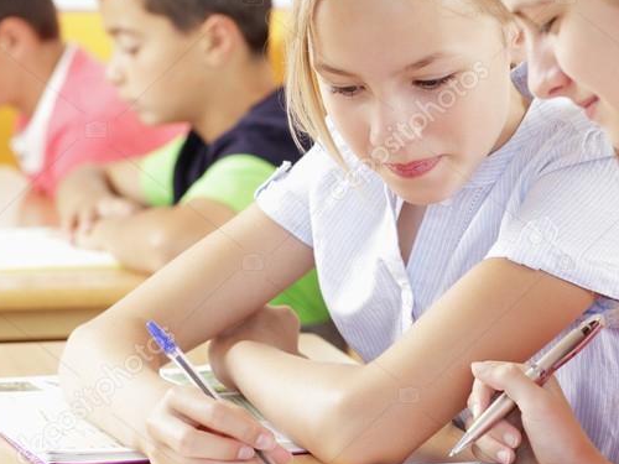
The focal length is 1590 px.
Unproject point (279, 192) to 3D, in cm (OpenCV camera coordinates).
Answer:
(-3, -4, 165)

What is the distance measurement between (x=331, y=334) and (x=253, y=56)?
0.71 meters

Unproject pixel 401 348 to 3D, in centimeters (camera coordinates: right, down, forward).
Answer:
(8, 10, 134)

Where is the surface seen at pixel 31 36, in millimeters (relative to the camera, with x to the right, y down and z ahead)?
(-557, -392, 3186)

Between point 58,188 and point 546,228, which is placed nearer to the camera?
point 546,228

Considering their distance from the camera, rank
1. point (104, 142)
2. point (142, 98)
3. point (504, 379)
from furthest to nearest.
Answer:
point (104, 142) > point (142, 98) > point (504, 379)

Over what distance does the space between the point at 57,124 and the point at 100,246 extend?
2.74 ft

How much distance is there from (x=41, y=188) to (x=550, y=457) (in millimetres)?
1991

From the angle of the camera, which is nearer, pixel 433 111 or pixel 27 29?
pixel 433 111

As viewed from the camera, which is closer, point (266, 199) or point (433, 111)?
point (433, 111)

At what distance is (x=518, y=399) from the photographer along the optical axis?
1216 millimetres

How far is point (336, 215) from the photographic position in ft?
5.23

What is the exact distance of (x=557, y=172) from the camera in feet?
4.64

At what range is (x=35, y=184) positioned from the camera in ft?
10.1

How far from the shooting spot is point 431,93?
1377 mm

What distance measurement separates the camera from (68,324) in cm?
212

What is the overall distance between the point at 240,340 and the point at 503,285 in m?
0.32

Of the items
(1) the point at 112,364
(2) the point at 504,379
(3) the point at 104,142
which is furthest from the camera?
(3) the point at 104,142

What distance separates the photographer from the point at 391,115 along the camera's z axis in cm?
135

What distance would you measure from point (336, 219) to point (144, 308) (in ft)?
0.69

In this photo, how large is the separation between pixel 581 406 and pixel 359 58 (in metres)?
0.39

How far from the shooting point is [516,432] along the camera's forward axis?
1.23 metres

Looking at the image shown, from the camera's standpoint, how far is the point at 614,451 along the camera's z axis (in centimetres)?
142
